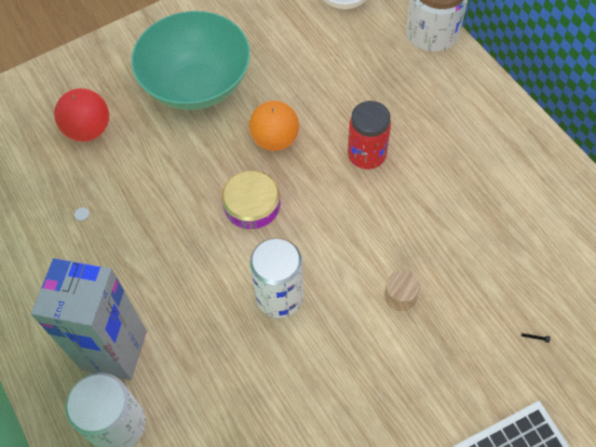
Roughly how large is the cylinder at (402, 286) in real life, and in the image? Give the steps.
Physical span: about 5.5 cm
Edges: (396, 310), (407, 271)
Span in pixels = sqrt((407 - 396)^2 + (310 - 271)^2) = 41 px
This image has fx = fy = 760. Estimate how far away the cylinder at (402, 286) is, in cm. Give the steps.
Depth = focal length * physical span / span in pixels = 760 * 5.5 / 41 = 102.0 cm
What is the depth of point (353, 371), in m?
1.016
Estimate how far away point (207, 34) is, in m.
1.256
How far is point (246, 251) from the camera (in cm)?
110.3
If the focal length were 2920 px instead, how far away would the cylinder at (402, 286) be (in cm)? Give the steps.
Depth = focal length * physical span / span in pixels = 2920 * 5.5 / 41 = 391.7 cm
